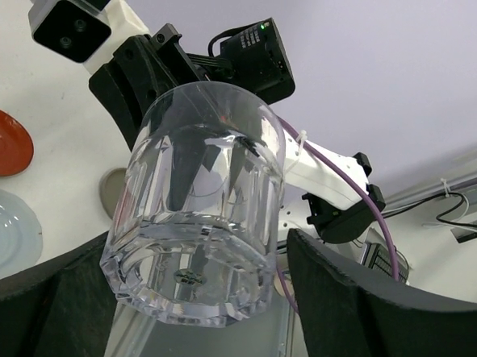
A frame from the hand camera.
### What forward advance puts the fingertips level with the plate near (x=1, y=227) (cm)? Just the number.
16.8

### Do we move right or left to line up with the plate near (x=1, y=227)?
left

